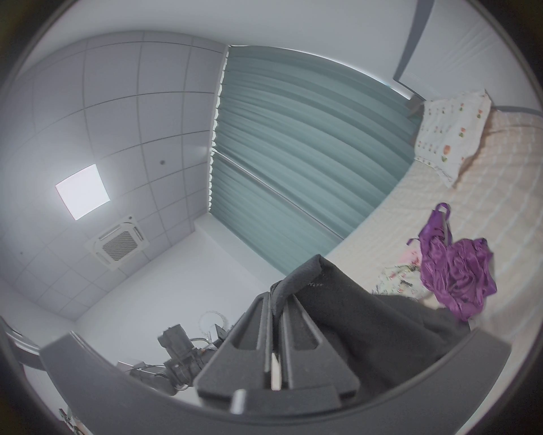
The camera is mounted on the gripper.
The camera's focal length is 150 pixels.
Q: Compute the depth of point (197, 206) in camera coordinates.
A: 3.03 m
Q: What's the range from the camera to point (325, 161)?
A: 1.51 m
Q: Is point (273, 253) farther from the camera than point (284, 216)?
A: Yep
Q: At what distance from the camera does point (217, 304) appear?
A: 2.53 m
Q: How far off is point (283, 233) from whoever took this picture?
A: 2.44 m
